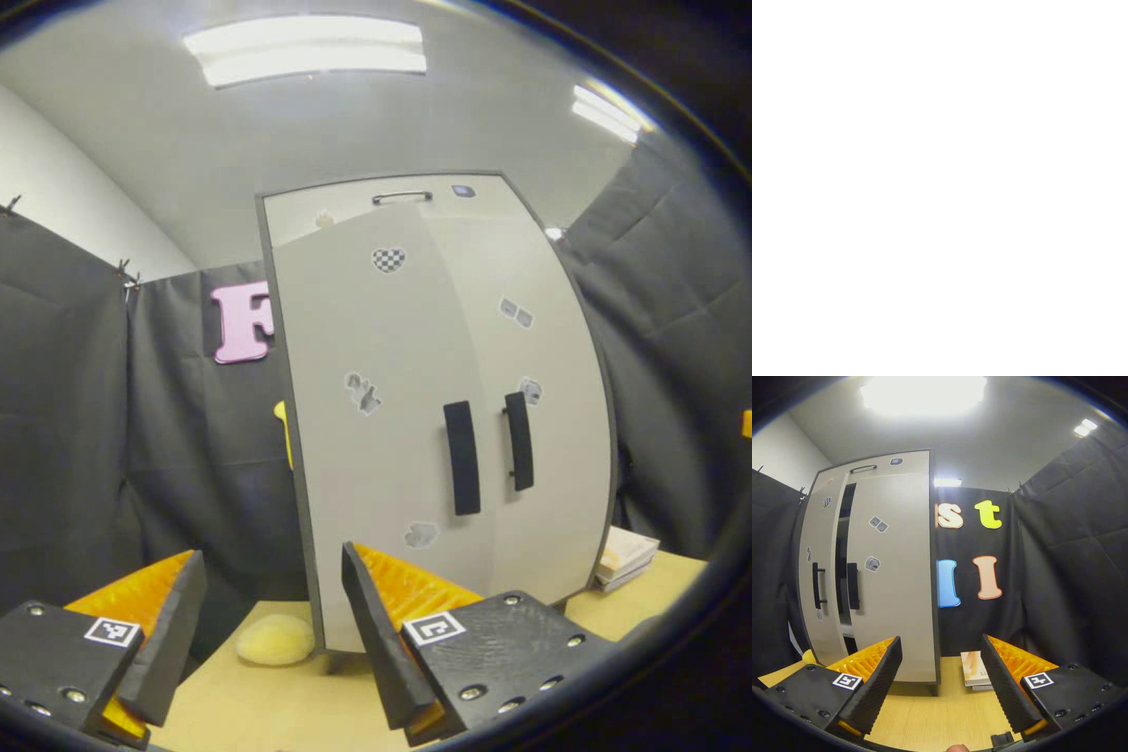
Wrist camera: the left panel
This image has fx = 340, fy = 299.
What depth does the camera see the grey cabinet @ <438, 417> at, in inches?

Approximately 17in.

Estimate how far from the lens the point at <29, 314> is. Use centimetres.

Looks like 54cm.

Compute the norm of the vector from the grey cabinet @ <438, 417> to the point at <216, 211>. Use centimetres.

Around 299cm.

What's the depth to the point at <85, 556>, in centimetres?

That's 52cm.

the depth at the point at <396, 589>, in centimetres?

About 10cm.

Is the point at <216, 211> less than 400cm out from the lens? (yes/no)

yes

